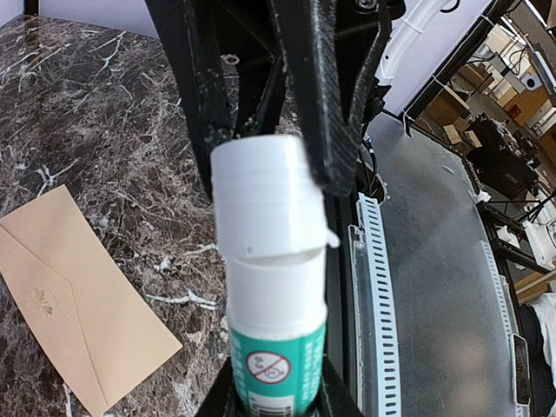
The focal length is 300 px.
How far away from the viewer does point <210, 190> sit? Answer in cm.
Maybe 6.9 cm.
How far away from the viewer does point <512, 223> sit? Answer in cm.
Maybe 66.6 cm.
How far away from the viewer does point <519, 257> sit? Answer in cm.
Maybe 58.5 cm.
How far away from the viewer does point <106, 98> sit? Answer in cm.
Maybe 37.5 cm.
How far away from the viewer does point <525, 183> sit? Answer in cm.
Maybe 274.4 cm.
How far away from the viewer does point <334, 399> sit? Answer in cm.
Maybe 6.5 cm.
